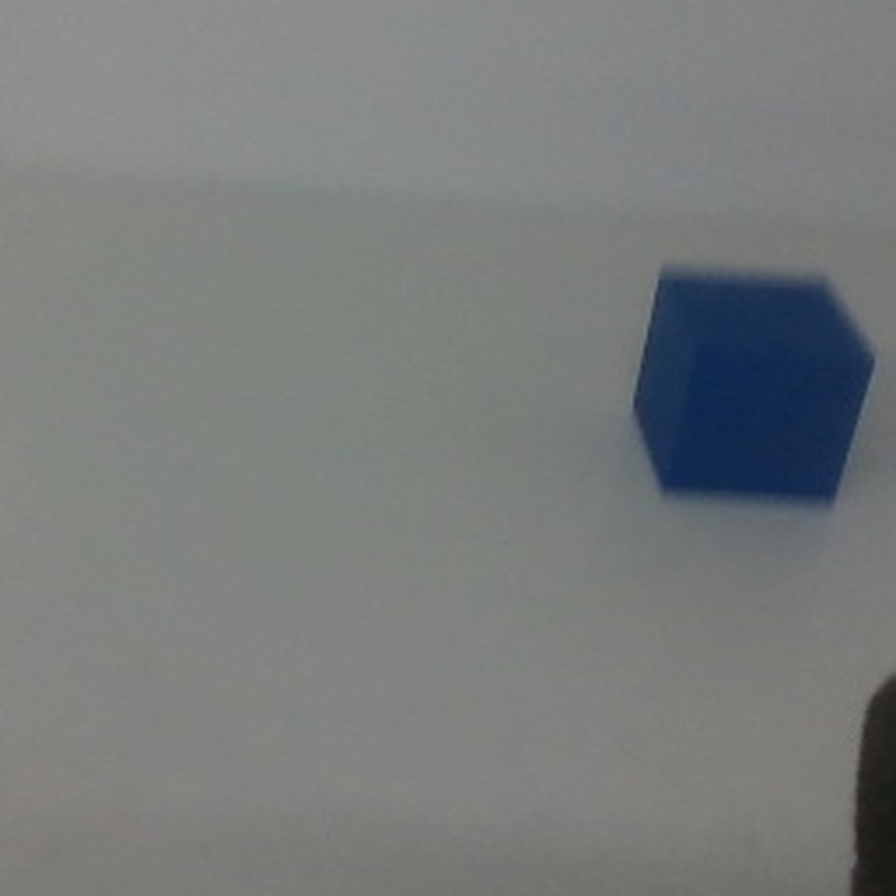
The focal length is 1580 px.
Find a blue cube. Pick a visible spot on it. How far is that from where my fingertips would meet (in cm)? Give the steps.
Where the fingertips would meet: pixel (406, 795), depth ~ 11.9 cm
Blue cube: pixel (754, 351), depth ~ 43.5 cm
Forward = object depth - fingertip depth = 43.5 - 11.9 = 31.6 cm
Right of the fingertips ~ 10.5 cm
Down from the fingertips ~ -4.6 cm
Distance = sqrt(forward**2 + right**2 + down**2) = sqrt(31.6**2 + 10.5**2 + (-4.6)**2) = 33.6 cm
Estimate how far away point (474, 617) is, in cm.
40.9
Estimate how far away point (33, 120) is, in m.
0.640
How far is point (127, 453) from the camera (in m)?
0.470
